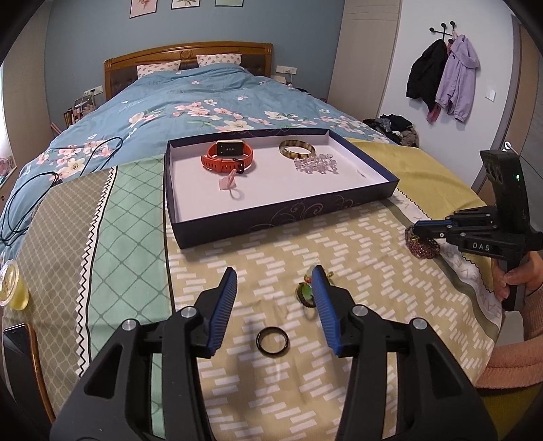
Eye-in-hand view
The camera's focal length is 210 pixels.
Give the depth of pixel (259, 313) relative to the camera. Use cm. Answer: Somewhere near 14.2 cm.
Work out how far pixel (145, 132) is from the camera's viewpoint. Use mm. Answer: Estimated at 468 mm.
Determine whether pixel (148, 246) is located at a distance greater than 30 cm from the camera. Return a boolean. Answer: False
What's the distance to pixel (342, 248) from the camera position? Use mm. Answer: The depth is 198 mm.
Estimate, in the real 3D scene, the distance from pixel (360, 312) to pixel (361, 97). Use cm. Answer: ~242.3 cm
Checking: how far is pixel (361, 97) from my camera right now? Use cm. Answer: Looks like 186.1 cm.
